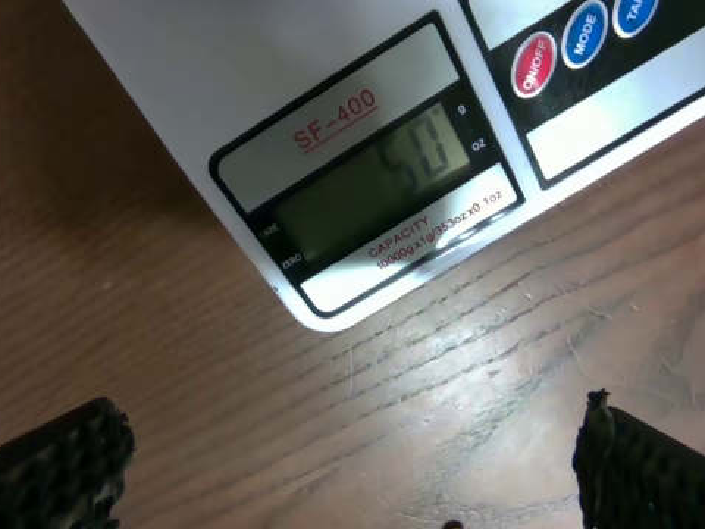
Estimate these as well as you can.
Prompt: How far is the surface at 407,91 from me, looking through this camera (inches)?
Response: approx. 4.7 in

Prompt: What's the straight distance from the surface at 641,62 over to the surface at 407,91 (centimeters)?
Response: approx. 6.3 cm

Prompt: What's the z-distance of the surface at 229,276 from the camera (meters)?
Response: approx. 0.153 m

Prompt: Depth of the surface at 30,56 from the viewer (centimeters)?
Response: approx. 13.3 cm

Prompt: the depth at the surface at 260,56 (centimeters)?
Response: approx. 11.4 cm

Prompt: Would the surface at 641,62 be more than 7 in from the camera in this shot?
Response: no

